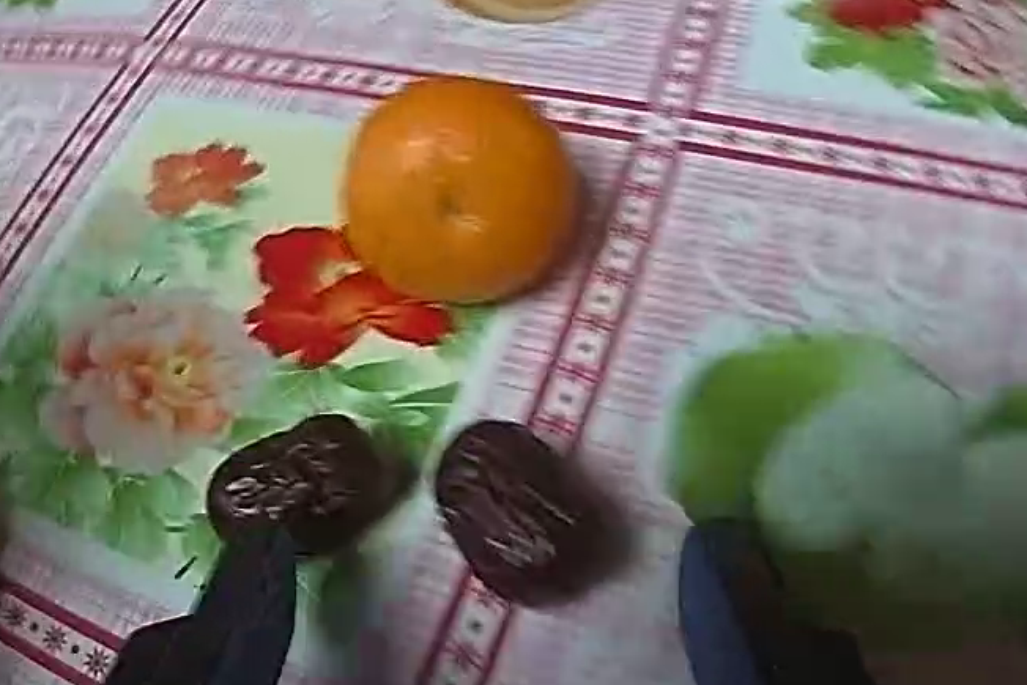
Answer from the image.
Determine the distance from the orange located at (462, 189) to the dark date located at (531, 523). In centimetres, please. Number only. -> 4.8
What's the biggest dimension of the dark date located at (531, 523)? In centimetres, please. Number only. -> 2.6
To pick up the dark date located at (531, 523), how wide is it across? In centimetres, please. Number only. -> 1.9
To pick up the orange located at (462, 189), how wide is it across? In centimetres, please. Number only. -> 3.5
